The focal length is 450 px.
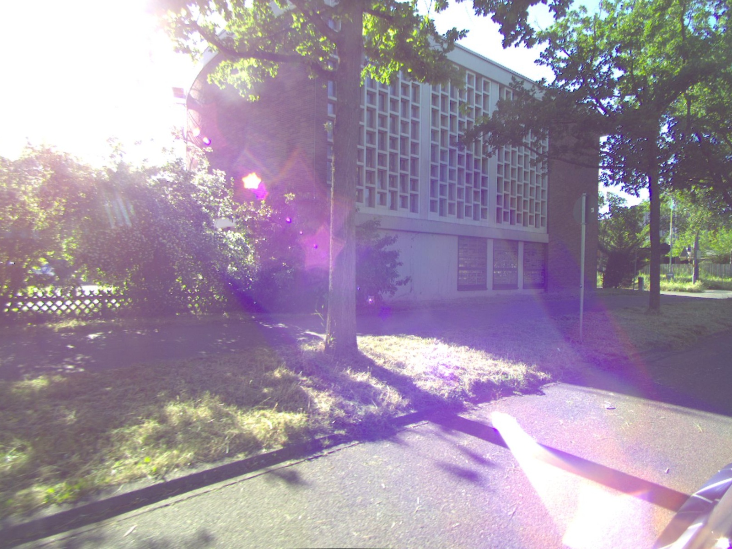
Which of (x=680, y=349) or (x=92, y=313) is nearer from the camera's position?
(x=680, y=349)

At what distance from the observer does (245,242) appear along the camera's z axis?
13962mm

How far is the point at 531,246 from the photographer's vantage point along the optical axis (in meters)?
23.5

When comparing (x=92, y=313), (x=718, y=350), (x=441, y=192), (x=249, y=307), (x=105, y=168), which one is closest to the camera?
(x=718, y=350)

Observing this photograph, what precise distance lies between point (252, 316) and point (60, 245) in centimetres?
502

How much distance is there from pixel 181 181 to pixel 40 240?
123 inches

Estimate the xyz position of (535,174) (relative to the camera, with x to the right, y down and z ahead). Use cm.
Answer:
(867, -493, 2371)

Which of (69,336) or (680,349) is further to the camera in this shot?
(680,349)

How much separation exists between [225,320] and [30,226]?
14.0 feet

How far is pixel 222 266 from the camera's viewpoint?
1167cm

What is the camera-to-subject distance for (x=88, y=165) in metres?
10.1

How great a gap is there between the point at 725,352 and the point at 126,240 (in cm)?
1239

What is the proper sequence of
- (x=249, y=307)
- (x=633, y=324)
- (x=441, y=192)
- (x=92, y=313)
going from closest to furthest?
(x=92, y=313) → (x=633, y=324) → (x=249, y=307) → (x=441, y=192)

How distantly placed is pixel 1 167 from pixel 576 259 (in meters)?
25.8

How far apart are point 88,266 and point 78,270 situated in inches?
81.0

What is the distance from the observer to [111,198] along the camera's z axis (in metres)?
9.90

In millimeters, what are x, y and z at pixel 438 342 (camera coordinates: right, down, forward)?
(1264, 1150, 8080)

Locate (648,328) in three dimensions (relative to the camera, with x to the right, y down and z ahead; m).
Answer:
(6.76, 1.24, 11.24)

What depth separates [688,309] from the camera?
49.9 feet

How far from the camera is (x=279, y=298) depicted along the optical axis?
12455 mm

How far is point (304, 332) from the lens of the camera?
9.33 m

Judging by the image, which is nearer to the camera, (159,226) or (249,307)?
(159,226)

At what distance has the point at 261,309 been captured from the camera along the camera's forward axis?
1296 centimetres
